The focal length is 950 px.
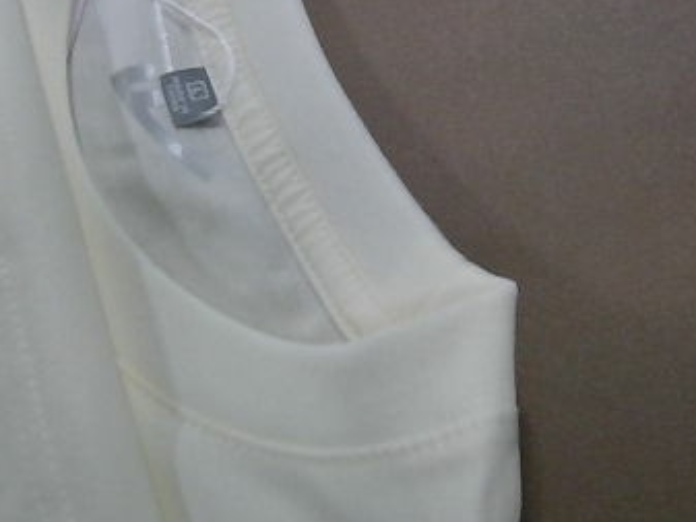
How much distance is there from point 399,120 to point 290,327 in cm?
5.3

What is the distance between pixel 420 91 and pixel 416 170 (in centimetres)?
1.9

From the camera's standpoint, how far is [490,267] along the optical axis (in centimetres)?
20.4

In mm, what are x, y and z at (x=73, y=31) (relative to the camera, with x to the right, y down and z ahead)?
(-69, -58, 240)

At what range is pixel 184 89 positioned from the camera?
228 mm

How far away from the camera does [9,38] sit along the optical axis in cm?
24.4

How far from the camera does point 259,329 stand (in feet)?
0.682

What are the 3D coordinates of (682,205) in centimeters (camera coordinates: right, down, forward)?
(7.0, -1.2, 19.8)

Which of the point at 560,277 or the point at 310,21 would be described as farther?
the point at 310,21

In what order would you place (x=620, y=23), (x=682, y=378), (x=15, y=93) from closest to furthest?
(x=682, y=378)
(x=620, y=23)
(x=15, y=93)

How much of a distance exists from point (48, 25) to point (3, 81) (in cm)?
1.8

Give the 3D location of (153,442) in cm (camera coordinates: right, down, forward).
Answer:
(-4.1, 3.8, 20.9)

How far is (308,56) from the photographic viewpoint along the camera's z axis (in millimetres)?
225

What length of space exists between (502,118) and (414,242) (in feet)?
0.114

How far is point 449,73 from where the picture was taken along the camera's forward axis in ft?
0.713

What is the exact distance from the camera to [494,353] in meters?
0.190

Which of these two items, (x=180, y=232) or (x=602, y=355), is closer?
(x=602, y=355)

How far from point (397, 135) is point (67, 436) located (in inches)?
3.84

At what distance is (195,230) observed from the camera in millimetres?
218

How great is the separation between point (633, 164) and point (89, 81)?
13.1 centimetres

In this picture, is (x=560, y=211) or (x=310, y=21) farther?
(x=310, y=21)

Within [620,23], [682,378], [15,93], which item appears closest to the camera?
[682,378]

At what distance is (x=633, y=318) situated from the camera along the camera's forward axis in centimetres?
19.5
